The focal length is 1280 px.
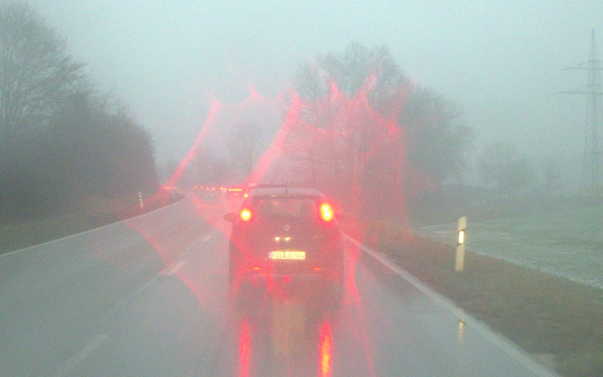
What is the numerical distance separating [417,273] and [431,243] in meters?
0.53

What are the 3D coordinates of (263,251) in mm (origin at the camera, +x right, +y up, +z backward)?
(-521, -856, -17484)

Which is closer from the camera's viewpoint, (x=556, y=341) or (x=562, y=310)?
(x=556, y=341)

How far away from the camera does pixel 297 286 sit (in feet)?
57.4

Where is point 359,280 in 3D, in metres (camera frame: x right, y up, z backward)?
(0.79, -1.24, -17.43)

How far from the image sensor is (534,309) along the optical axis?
1488cm

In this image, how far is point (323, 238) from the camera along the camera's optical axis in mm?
17502

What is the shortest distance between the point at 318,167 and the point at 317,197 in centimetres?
46

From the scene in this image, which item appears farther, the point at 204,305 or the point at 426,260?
the point at 426,260

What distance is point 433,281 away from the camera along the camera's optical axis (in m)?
20.7

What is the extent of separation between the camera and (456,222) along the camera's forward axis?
20.8m

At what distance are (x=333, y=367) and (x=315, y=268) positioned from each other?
1.34 m

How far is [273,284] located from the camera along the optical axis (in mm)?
17502

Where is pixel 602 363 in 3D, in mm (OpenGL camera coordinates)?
(2456, -1418, -10467)

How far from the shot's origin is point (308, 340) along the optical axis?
57.2 ft

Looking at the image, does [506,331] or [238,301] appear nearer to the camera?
[506,331]

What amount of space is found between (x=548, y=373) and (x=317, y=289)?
23.9 feet

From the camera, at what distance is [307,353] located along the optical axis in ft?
57.2

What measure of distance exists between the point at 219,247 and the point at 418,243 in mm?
4424

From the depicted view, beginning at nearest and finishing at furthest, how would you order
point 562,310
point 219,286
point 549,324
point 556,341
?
point 556,341
point 549,324
point 562,310
point 219,286

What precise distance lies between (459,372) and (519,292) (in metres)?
3.18

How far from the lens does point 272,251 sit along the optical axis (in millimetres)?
17490

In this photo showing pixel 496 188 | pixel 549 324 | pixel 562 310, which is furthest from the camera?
pixel 496 188
